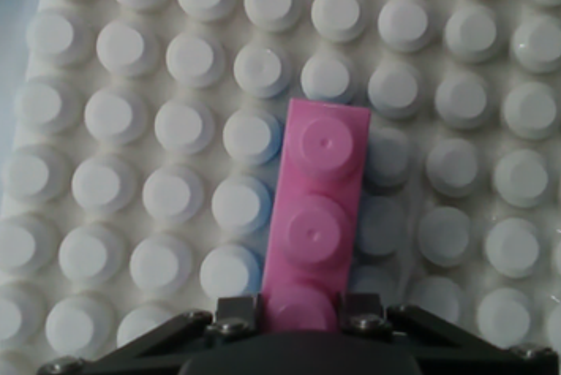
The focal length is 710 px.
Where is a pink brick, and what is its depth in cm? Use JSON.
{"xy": [315, 209], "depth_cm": 25.4}
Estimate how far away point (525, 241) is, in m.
0.324
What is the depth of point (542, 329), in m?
0.323
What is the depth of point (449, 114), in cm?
32.9
